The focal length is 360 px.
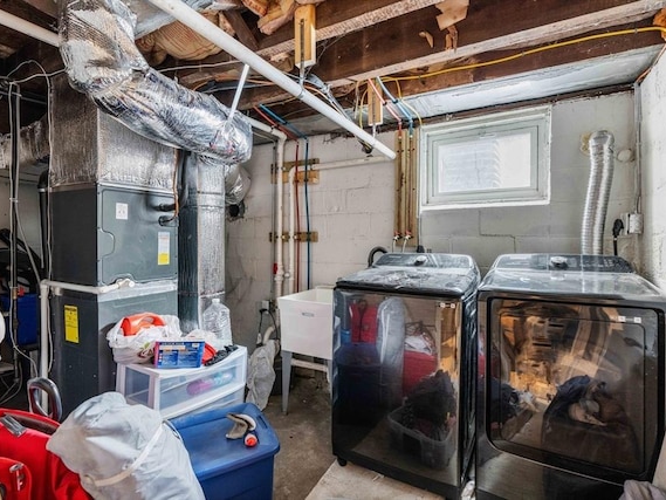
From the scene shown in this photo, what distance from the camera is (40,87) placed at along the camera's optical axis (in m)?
2.47

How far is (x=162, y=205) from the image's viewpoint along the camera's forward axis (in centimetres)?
233

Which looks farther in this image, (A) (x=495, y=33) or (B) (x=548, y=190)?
(B) (x=548, y=190)

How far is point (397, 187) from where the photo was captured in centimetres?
287

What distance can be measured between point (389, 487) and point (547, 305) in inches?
47.7

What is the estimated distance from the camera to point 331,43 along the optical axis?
205 centimetres

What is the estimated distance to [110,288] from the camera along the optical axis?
201 centimetres

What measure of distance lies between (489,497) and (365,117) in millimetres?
2600

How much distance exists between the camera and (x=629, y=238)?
2205 mm

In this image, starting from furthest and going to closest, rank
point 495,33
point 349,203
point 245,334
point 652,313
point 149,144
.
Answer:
1. point 245,334
2. point 349,203
3. point 149,144
4. point 495,33
5. point 652,313

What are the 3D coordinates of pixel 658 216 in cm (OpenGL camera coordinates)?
(166, 17, -179)

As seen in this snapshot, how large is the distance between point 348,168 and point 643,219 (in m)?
2.04

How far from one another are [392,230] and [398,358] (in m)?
1.33

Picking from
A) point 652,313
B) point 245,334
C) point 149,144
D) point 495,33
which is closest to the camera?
point 652,313

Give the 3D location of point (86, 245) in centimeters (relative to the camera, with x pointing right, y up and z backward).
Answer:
(-140, 3, -202)

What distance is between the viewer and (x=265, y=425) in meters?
1.60

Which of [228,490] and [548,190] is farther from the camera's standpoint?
[548,190]

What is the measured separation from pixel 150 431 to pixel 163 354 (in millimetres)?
775

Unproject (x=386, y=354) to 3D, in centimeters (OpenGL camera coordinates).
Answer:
(28, -54, -185)

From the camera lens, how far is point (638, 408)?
4.47 feet

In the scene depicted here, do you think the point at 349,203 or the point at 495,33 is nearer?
the point at 495,33

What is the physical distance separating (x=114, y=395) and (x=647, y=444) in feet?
6.50

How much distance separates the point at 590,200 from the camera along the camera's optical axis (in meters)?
2.14
